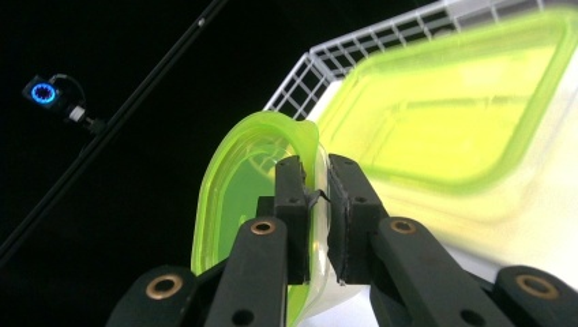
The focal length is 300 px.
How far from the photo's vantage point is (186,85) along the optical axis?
3.613ft

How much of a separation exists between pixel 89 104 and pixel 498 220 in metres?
1.148

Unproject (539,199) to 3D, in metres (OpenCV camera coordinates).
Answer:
(0.121, 0.018, 0.142)

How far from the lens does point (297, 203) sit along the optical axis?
0.084m

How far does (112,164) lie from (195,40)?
0.535m

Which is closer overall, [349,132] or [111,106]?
[349,132]

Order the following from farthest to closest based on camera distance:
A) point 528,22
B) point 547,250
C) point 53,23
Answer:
point 53,23 > point 528,22 > point 547,250

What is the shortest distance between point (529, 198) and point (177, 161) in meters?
1.129

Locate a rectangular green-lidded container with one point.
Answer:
(450,116)

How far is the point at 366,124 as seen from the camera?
0.223 metres

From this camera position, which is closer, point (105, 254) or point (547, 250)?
point (547, 250)

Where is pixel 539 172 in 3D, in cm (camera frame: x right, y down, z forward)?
(12.7, 0.5, 14.9)

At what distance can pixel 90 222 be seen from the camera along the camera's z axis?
3.333 feet

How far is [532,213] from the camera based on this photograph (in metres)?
0.140

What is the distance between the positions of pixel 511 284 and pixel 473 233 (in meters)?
0.108

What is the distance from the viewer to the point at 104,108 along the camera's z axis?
0.995 meters

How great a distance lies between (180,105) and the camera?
110.2 centimetres

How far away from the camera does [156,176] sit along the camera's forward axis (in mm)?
1102
